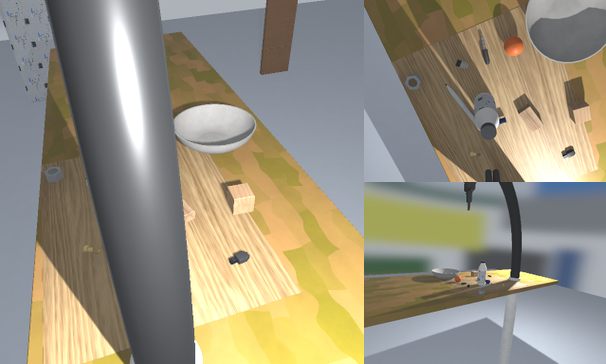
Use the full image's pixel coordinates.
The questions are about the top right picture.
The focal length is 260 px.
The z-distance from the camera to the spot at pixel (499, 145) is 66.7 centimeters.
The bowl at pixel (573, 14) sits 56.2 centimeters from the camera.
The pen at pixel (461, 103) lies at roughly 61.1 centimeters from the camera.
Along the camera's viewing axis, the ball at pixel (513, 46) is 54.0 centimeters out.
